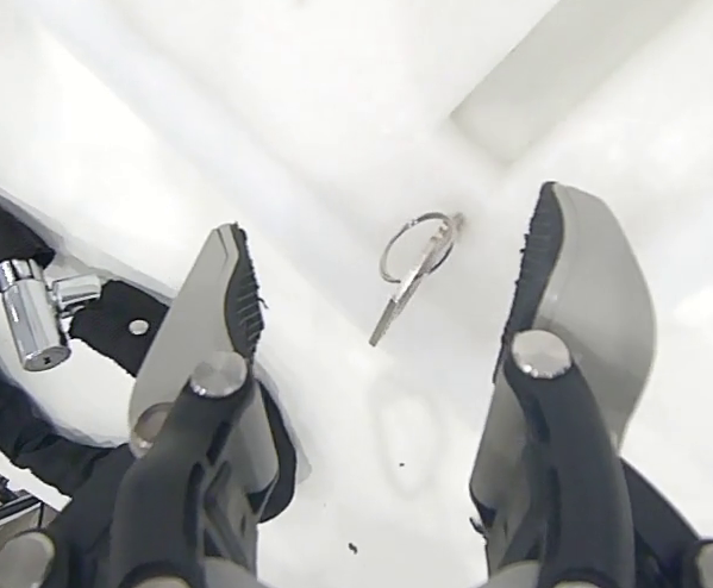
Query: Point (701,448) is less than 30 centimeters from camera, true? True or false?
Result: True
Query: Report the point-to-point distance between point (245,223) and point (174,282). [cm] Roughly is fine.
Result: Roughly 5 centimeters in a straight line.
Query: Length of the straight line joining point (568,320) and point (226,417), in cm? Roughly is fine.
Result: 6 centimeters
Query: What's the range from the camera to point (226,417), in cm? Roughly is fine.
Result: Point (226,417) sits about 9 centimeters away.
Query: Does point (36,2) appear deeper in the image than point (245,223)? True or false?
Result: False
Query: Estimate the camera's range to point (568,320). [cm] Roughly is fine.
Result: That's 9 centimeters.
Query: For this image, is the camera closer to point (174,282) or not, when compared with point (536,75)? True or false?
Result: False
